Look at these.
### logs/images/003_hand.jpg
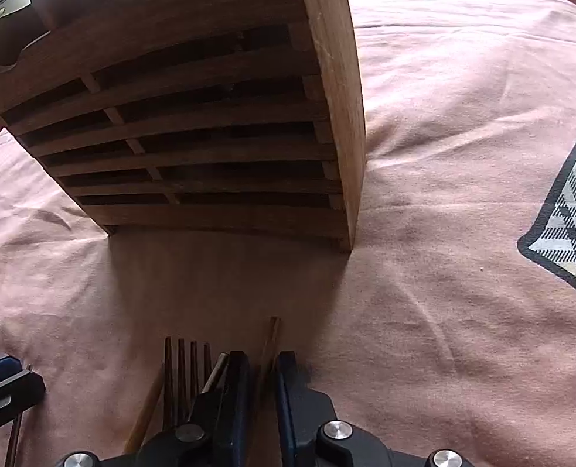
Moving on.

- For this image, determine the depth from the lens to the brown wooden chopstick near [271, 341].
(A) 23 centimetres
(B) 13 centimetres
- (B)
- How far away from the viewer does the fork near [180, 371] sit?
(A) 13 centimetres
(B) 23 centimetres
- (A)
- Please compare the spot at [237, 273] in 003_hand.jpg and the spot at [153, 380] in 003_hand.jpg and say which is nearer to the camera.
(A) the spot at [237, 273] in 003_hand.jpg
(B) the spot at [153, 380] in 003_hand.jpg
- (B)
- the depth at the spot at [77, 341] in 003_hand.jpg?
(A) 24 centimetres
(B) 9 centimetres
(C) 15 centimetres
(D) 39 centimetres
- (C)
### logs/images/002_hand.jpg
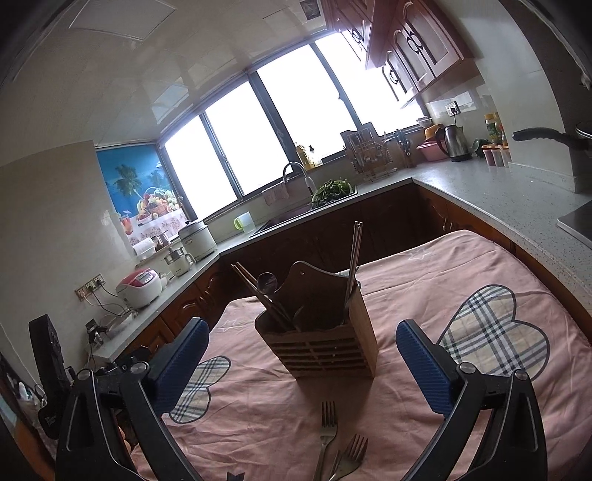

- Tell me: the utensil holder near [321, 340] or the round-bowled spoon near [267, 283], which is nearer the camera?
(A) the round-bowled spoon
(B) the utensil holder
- (B)
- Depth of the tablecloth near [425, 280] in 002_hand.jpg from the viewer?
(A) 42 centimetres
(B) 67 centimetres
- (A)
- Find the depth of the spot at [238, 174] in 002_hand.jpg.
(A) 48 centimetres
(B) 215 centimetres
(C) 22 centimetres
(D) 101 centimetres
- (B)
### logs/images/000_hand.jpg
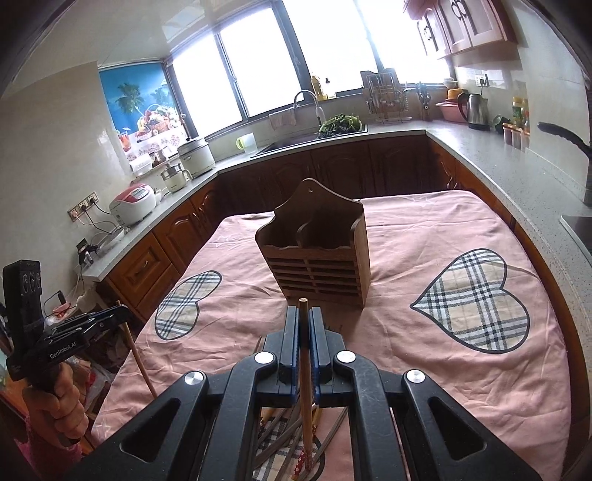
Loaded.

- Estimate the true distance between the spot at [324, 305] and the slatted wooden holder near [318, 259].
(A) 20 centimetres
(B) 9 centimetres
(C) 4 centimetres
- (B)
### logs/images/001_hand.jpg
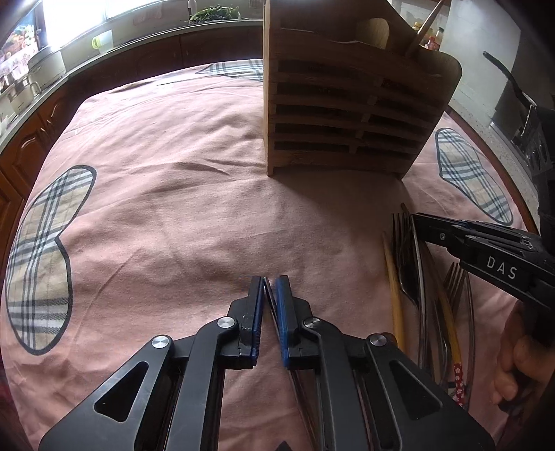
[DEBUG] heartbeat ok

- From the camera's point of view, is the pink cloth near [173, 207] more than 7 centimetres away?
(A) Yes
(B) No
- (A)
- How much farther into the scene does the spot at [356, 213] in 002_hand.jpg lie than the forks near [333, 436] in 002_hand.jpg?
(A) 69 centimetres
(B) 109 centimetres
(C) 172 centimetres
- (B)
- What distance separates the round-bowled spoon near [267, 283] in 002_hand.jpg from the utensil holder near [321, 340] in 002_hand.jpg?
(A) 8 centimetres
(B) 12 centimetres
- (B)
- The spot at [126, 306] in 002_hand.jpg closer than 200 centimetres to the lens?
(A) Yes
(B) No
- (A)
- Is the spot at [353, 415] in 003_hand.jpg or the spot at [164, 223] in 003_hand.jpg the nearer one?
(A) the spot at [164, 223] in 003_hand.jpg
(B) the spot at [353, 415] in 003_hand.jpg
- (B)
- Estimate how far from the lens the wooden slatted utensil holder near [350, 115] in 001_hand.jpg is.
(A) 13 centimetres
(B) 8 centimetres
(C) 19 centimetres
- (A)
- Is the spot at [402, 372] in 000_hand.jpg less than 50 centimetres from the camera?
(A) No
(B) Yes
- (B)
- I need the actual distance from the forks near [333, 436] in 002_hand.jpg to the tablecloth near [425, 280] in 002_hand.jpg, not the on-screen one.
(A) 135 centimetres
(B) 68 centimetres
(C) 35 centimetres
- (C)
